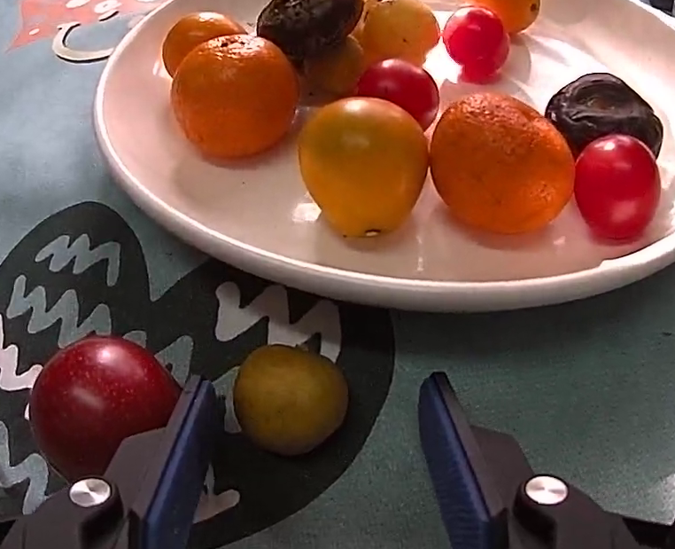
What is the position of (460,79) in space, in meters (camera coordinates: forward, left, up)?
(0.221, -0.054, 0.084)

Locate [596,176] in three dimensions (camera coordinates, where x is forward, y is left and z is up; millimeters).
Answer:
(143, -75, 27)

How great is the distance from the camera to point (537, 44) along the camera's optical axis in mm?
241

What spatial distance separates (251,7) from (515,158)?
7.34 inches

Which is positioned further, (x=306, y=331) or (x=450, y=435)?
(x=306, y=331)

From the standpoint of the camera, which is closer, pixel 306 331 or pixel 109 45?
pixel 306 331

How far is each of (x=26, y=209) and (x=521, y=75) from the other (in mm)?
219

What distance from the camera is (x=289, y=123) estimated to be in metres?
0.184

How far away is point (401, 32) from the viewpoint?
20.2cm

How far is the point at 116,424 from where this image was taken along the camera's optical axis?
105 millimetres

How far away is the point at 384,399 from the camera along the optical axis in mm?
137

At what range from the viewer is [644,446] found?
11.9cm

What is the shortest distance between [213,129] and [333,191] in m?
0.054

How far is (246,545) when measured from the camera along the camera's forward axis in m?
0.117

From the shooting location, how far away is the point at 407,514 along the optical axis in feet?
0.388

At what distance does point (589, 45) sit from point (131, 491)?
269 millimetres

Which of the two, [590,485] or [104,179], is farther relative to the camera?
[104,179]

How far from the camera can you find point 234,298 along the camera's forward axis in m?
0.157

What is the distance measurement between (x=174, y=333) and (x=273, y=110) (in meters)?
0.080

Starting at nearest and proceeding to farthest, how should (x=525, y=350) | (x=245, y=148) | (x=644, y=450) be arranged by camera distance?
1. (x=644, y=450)
2. (x=525, y=350)
3. (x=245, y=148)

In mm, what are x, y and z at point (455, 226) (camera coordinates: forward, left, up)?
(165, -36, 15)

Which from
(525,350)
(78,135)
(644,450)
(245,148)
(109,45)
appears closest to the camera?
(644,450)
